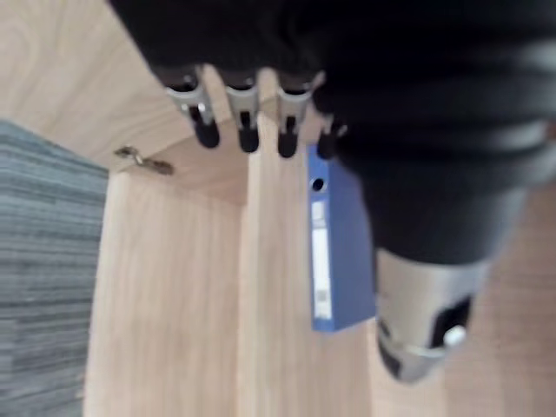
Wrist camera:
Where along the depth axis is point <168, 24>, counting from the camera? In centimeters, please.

5.4 cm

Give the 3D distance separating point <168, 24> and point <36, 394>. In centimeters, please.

68.7 cm

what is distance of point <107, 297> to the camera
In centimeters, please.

52.2 cm

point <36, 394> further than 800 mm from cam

No

